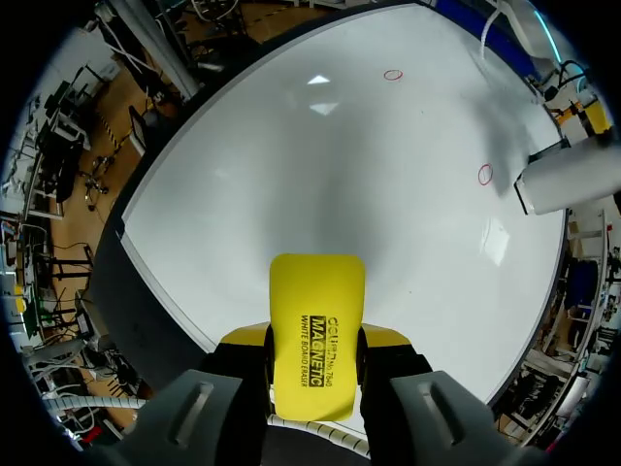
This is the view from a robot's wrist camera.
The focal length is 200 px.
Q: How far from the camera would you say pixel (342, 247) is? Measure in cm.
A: 17.1 cm
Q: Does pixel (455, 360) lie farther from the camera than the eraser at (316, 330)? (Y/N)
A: Y
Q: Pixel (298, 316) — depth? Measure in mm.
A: 90 mm
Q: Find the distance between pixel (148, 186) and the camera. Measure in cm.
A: 17.9 cm
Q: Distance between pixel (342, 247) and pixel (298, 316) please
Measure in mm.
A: 91 mm
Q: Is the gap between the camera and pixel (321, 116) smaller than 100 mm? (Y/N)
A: N
